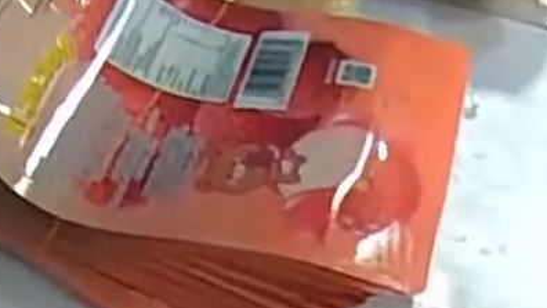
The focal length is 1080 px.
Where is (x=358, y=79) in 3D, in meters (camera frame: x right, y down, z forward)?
(0.038, -0.034, 0.500)

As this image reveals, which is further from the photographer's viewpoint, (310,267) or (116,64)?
(116,64)

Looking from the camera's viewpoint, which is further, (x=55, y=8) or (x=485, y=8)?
(x=485, y=8)

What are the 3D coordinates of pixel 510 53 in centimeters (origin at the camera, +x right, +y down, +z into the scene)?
(12.3, -5.3, 58.3)

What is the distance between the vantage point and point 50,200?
444 mm

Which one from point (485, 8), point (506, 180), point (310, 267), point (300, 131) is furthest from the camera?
point (485, 8)

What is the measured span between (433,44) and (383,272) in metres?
0.15

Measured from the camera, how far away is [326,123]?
47.8 centimetres

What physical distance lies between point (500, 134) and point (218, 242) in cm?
18.0

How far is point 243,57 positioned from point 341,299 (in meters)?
0.14

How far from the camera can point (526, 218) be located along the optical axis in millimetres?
509

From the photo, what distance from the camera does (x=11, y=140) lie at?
44.1cm

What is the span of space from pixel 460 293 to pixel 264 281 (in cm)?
9.1

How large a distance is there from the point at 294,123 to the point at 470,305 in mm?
105

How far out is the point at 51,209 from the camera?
17.50 inches

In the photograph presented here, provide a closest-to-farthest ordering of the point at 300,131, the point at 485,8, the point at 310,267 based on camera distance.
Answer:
the point at 310,267 → the point at 300,131 → the point at 485,8

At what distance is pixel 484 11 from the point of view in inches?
23.85

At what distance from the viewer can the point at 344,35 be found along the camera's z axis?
0.53 meters

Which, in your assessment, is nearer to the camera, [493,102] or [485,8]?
[493,102]

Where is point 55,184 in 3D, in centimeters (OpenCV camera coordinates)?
(-9.1, 1.3, 44.9)

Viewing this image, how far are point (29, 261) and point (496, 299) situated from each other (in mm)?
198

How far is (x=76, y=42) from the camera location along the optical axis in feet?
1.60

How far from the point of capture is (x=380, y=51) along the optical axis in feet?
1.72
